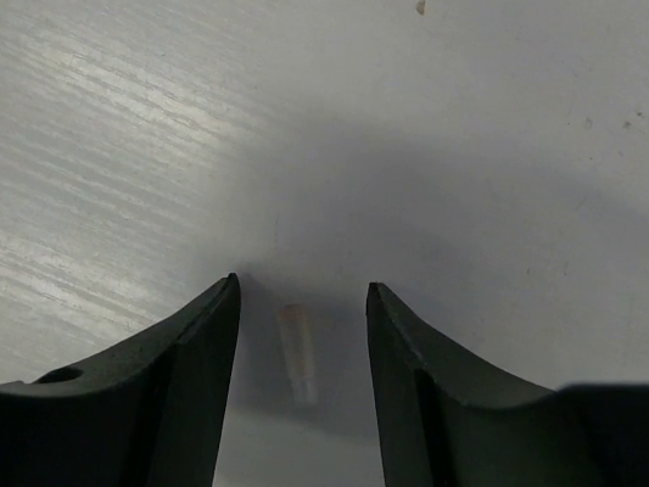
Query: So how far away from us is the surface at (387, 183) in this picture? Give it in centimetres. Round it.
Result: Roughly 15 centimetres.
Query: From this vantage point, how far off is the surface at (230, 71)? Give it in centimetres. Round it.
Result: Roughly 14 centimetres.
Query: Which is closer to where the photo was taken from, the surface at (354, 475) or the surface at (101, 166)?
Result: The surface at (101, 166).
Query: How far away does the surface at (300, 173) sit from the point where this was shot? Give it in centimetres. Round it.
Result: Roughly 15 centimetres.
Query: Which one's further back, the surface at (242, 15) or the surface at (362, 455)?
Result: The surface at (362, 455).
